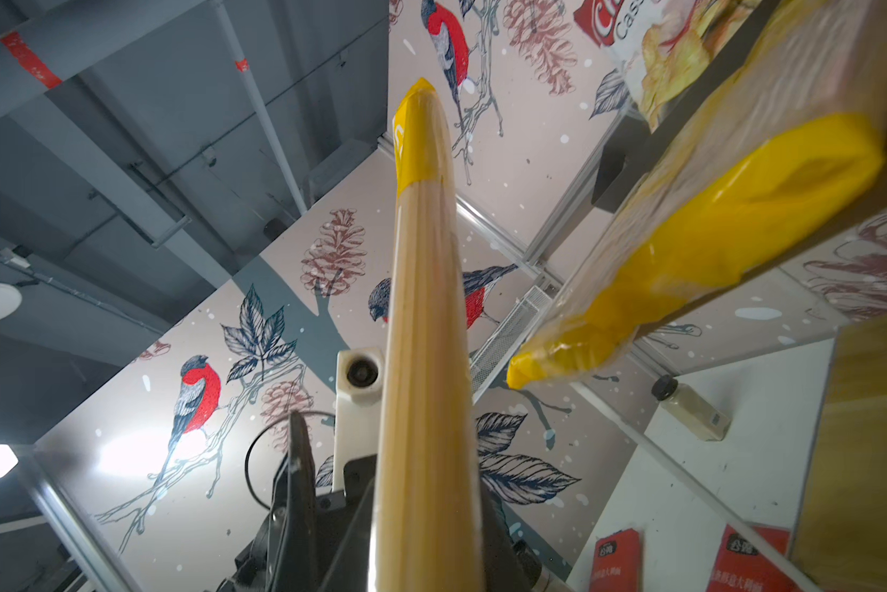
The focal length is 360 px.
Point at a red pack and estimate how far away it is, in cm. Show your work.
Location: (617, 551)
Edges: (592, 570), (639, 574)
Size in the image = √((639 − 592)² + (574 − 570)²) = 47 px
Physical size ≈ 6.9 cm
Depth = focal length × physical size / size in the image = 360 × 6.9 / 47 = 52.9 cm
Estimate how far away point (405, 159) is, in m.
0.12
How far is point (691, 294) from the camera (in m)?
0.12
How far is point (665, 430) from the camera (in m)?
0.70
